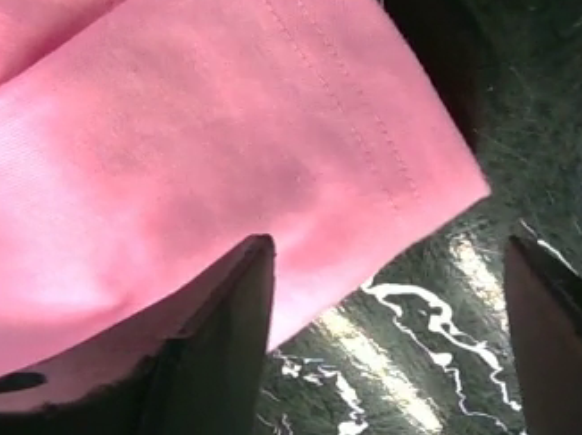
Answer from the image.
Distance from the fingertips to the pink cloth at pixel (115,100): 6.8 centimetres.
